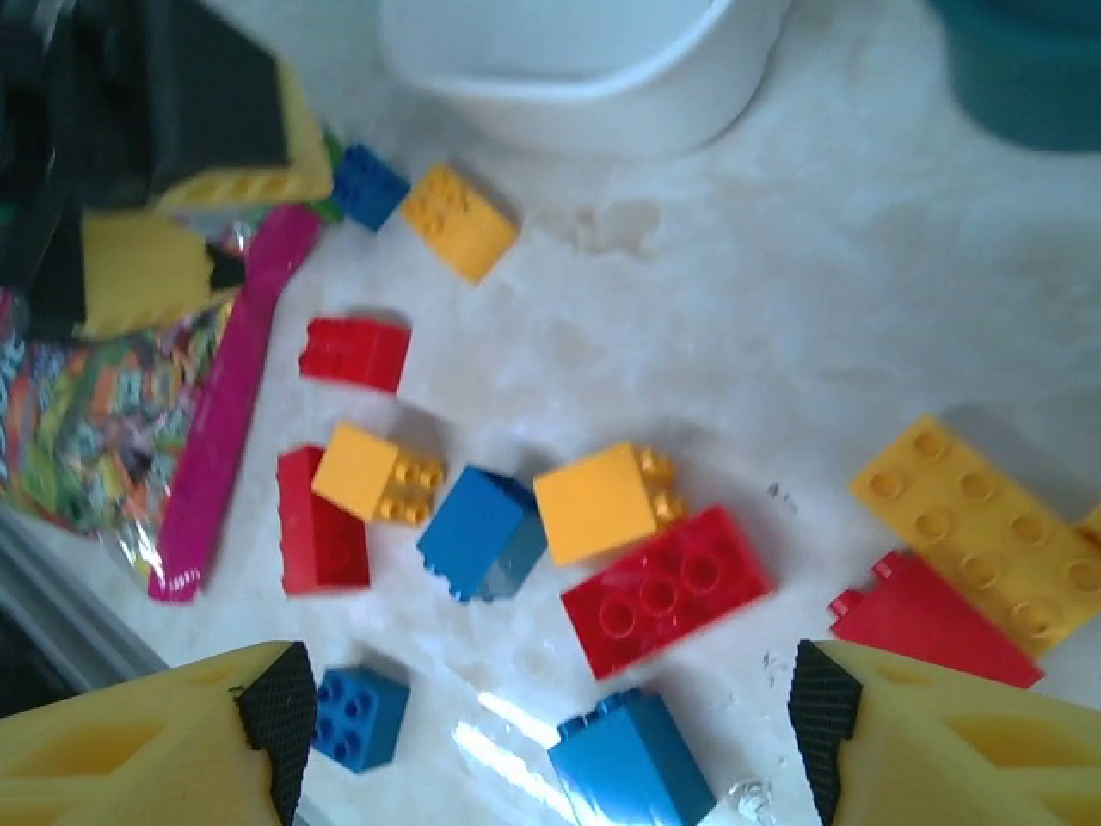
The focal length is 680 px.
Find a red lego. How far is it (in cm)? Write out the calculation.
Pixel: (663, 592)
Endpoints: (579, 636), (749, 545)
Span in the image = √((749 − 579)² + (636 − 545)²) = 193 px
Real span ≈ 6.4 cm
Distance from the camera = focal length × real span / span in the image = 680 × 6.4 / 193 = 22.5 cm
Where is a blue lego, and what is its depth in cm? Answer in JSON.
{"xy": [630, 756], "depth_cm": 20.2}
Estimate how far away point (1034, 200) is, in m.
0.21
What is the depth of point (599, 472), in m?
0.23
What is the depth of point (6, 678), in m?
0.39
